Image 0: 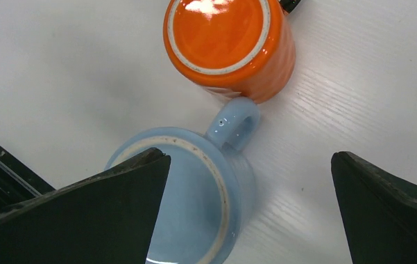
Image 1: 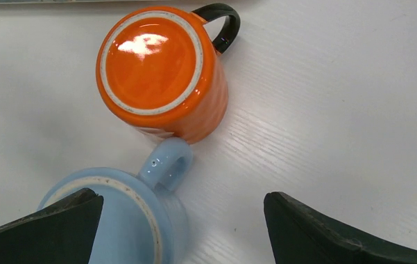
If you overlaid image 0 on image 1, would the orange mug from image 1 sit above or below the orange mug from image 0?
Below
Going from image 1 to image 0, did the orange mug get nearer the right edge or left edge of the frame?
Right edge
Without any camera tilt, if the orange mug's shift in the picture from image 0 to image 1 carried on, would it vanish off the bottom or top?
Bottom
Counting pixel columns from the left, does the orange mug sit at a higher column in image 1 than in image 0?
No
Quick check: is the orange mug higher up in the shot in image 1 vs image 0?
No
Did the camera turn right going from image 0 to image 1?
Yes
